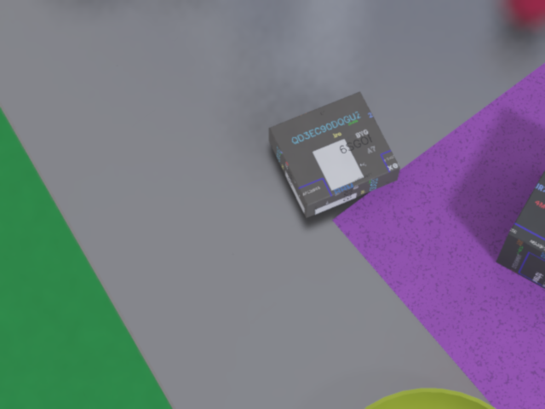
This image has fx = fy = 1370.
How far into the scene is the box at column 333, row 154, counting from the camera in inches? Roughly is fine. Number only.
=> 43
How far into the scene is the spot at column 324, row 187, counting from the camera in inches? Roughly is fine. Number only.
=> 43
How far into the scene is the spot at column 46, row 212, counting from the camera in inches? Roughly is fine. Number only.
=> 74
